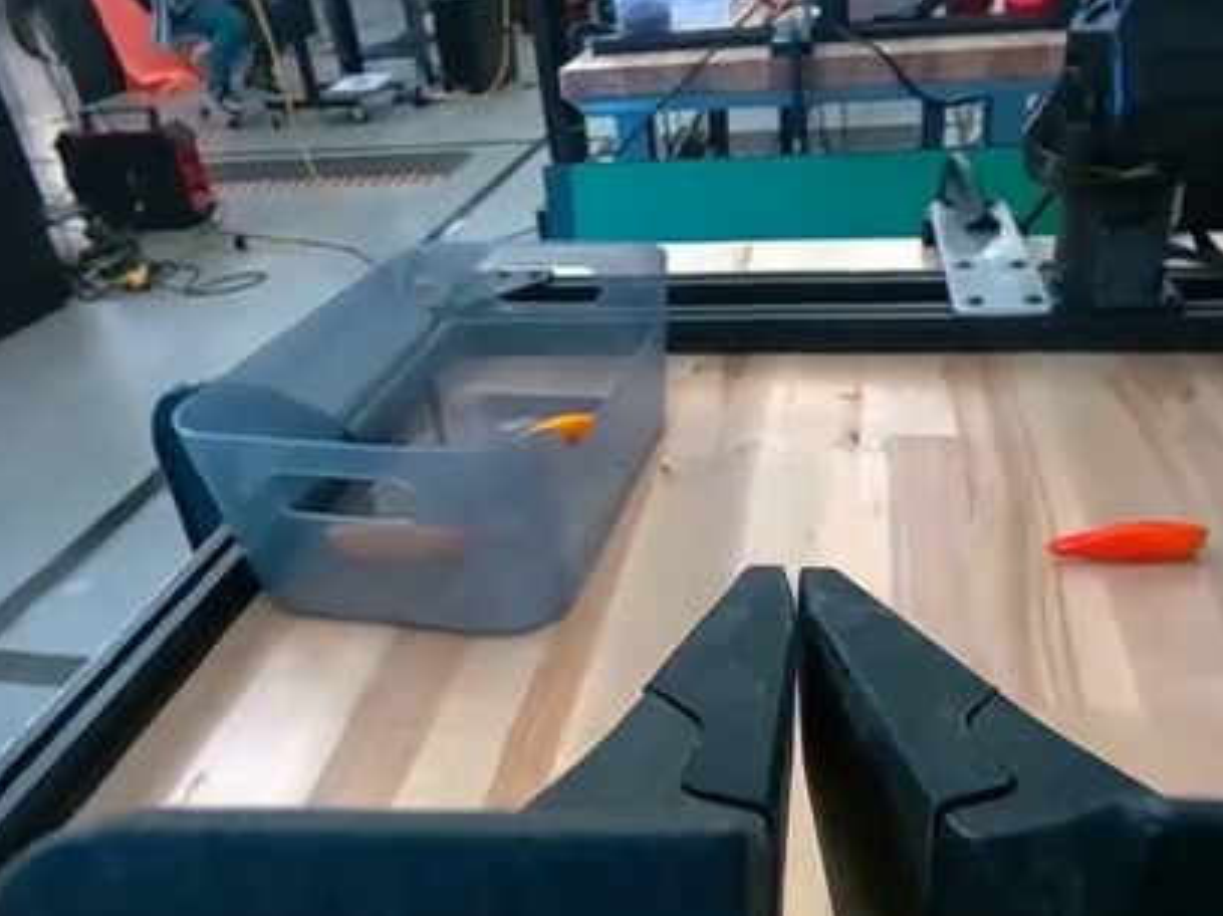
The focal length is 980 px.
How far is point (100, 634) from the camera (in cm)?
175.7
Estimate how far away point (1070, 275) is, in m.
0.508
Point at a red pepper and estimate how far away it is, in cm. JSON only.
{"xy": [1158, 540], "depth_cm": 35.4}
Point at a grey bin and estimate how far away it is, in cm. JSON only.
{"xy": [420, 516], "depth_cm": 32.3}
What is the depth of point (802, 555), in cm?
37.7
